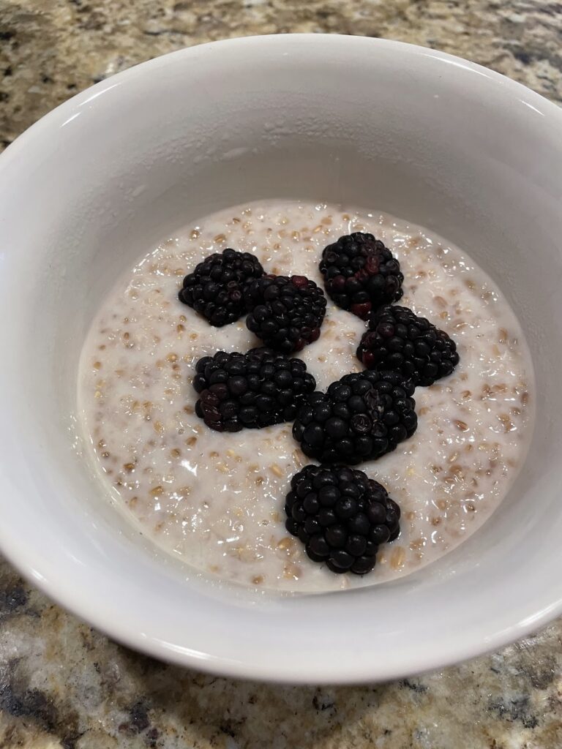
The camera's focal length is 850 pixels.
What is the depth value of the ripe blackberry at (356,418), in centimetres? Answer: The ripe blackberry at (356,418) sits about 18.2 centimetres away.
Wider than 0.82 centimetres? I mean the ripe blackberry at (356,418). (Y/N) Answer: Y
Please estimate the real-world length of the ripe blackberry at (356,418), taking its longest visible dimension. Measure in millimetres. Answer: It measures roughly 27 millimetres.
